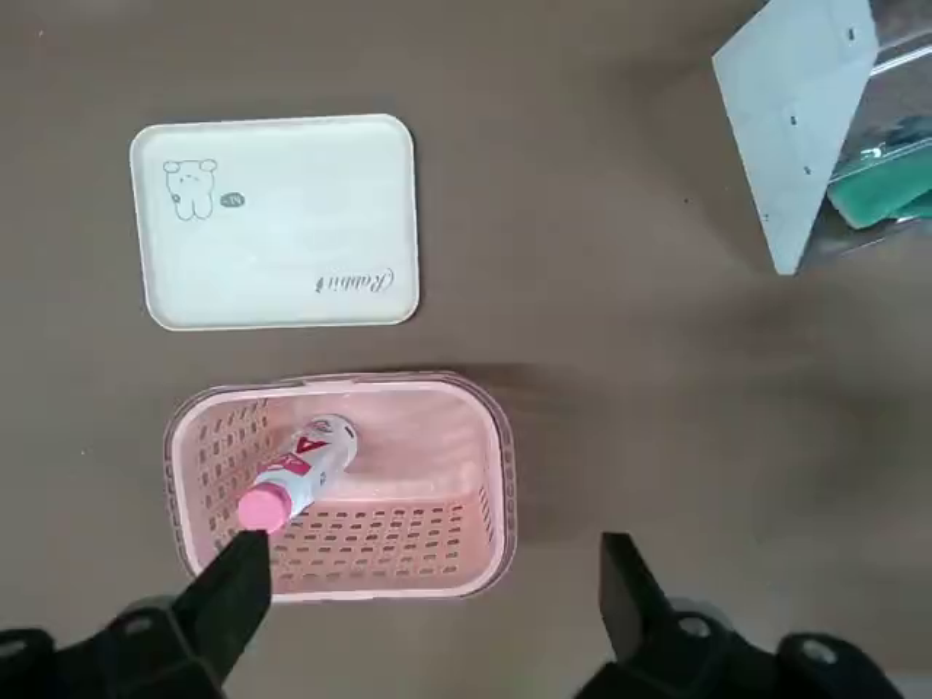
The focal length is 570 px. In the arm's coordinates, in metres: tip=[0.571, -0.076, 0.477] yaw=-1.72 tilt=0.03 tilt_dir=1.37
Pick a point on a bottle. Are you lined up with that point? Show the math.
Bottle: pixel (318, 452)
Going straight down, the gripper lands at: (480, 349)
Offset right in the picture ≈ -0.152 m
Offset up in the picture ≈ -0.088 m
Picture right, in the arm's axes = (cos(yaw), sin(yaw)) = (cos(-1.72), sin(-1.72)) = (-0.149, -0.989)
Picture up, in the arm's axes = (-sin(yaw), cos(yaw)) = (0.989, -0.149)
Move = offset right * picture right + offset up * picture up = -0.152 * (-0.149, -0.989) + (-0.088) * (0.989, -0.149) = (-0.064, 0.163) m
New position = tip + move = (0.571, -0.076) + (-0.064, 0.163) = (0.507, 0.087) m
Distance to move = sqrt((-0.064)^2 + 0.163^2) = 0.175 m
Lined up (within 0.02 m)? 0.175 >= 0.02, so no
